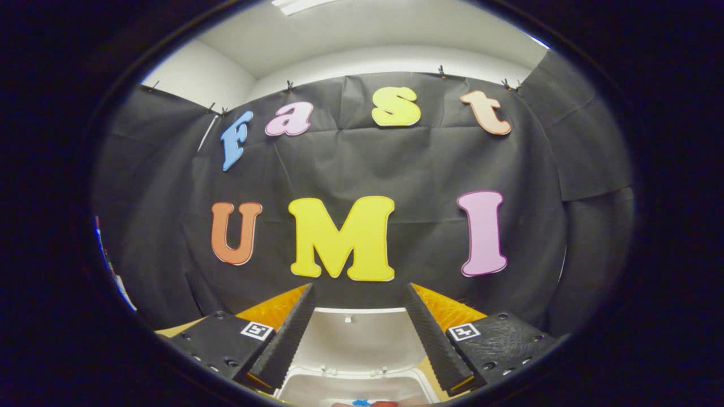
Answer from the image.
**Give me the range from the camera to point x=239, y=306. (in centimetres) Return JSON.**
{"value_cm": 52.9}

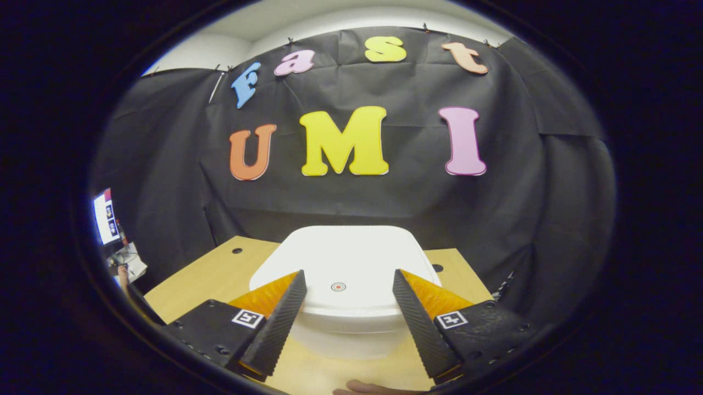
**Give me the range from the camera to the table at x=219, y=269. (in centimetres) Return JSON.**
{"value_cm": 51.4}

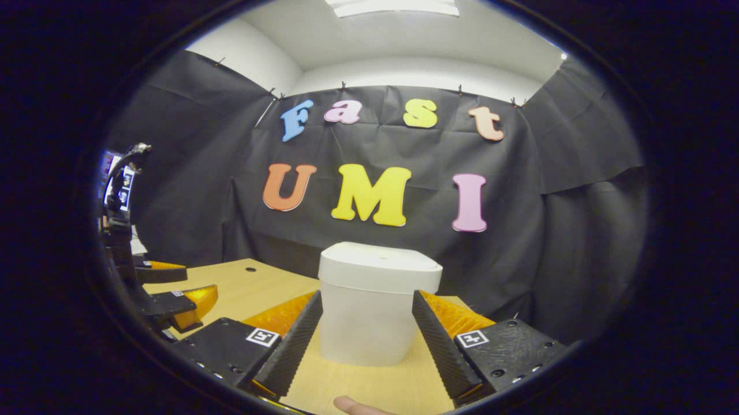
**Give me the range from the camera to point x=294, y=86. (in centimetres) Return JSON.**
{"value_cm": 114.7}

